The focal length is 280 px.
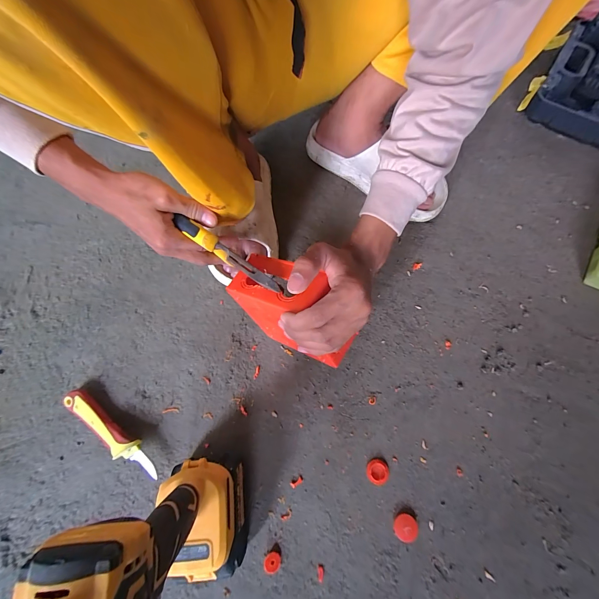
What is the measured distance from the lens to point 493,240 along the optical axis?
47.4 centimetres

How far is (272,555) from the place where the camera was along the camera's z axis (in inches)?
12.98

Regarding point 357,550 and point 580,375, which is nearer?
point 357,550

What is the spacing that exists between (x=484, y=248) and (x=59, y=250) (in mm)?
721

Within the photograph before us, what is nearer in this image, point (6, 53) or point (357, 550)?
point (6, 53)

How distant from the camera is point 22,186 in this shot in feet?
1.782

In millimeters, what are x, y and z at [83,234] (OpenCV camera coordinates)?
(-381, -115, 501)

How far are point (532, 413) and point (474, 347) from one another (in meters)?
0.105

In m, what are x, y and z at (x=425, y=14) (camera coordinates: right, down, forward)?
(0.115, -0.259, 0.258)

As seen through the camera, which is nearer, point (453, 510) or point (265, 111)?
point (453, 510)

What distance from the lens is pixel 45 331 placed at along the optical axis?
444 mm

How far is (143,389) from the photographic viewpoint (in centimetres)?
40.1

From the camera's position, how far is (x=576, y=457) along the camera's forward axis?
0.356m

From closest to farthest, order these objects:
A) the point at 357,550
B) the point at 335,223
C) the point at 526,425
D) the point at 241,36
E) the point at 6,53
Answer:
the point at 6,53 → the point at 241,36 → the point at 357,550 → the point at 526,425 → the point at 335,223

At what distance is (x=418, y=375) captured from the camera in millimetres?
399

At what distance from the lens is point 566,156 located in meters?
0.529

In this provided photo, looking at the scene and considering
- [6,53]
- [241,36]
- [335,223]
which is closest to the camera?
[6,53]

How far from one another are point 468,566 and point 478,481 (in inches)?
3.46

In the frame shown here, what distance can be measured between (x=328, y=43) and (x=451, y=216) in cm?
32.2

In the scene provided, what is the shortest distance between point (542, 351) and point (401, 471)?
0.266 meters

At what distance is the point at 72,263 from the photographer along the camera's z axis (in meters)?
0.483

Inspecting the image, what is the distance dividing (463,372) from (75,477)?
53.8 centimetres

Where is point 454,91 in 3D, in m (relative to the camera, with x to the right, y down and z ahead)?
(0.150, -0.200, 0.273)
